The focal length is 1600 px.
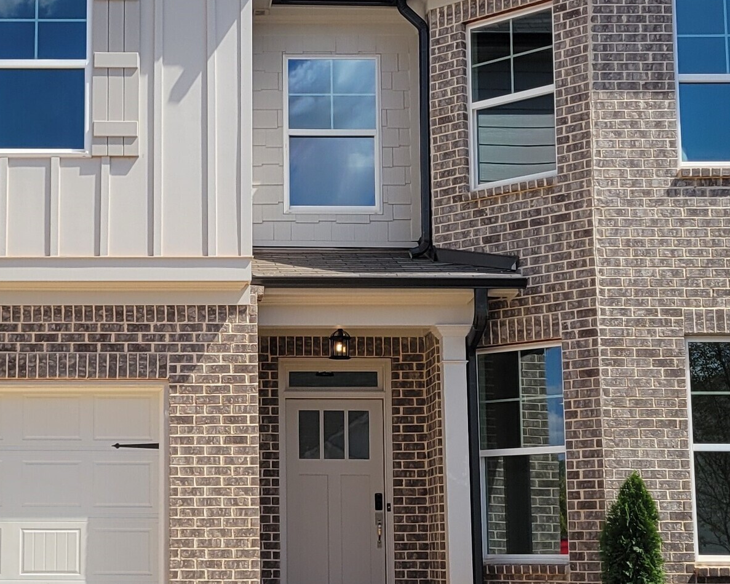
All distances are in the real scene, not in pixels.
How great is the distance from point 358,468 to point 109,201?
11.9ft

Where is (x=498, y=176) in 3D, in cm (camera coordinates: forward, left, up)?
(1429, -119, 103)

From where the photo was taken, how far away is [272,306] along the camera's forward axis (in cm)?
1368

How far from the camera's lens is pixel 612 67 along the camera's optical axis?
535 inches

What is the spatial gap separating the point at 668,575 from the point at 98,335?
4970 mm

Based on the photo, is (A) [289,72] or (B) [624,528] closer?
(B) [624,528]

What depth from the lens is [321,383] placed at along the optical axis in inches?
584

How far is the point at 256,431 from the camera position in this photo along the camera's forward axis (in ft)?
42.1

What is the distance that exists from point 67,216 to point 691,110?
5.34 metres

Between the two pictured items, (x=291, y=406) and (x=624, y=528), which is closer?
(x=624, y=528)

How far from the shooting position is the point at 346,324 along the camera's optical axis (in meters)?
13.7

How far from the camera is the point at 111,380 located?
12.9 meters

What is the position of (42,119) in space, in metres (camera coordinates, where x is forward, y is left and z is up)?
(12.94, 2.65, 1.41)

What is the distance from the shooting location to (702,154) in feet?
44.8

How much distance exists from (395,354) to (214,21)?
11.8ft

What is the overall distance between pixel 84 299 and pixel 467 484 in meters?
3.58

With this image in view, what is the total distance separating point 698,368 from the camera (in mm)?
13450

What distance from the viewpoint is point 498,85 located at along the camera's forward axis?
14.3 m

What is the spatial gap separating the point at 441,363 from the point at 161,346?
8.11ft

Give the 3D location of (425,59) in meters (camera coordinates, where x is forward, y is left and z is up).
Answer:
(14.75, -0.56, 2.15)
